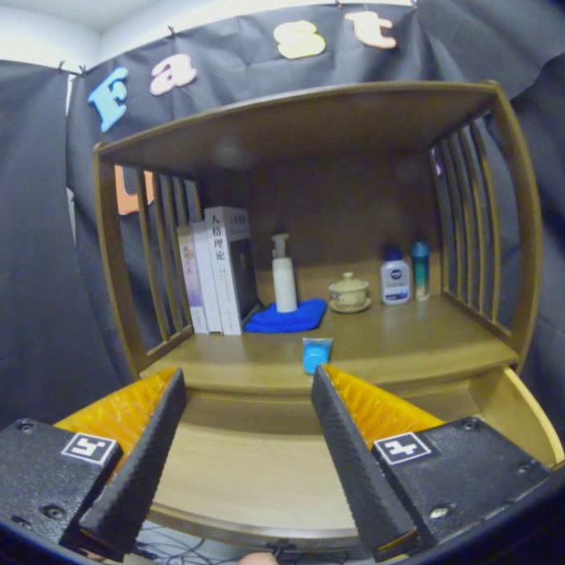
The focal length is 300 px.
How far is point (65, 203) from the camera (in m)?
1.063
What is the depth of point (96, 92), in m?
1.101
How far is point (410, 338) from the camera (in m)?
0.396
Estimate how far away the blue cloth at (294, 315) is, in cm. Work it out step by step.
Actual size ≈ 15.0 cm
Edge pixels: (247, 322), (324, 312)
Size in the image = √((324 - 247)² + (322 - 312)²) = 78 px
Depth = focal length × actual size / size in the image = 300 × 15.0 / 78 = 57.7 cm
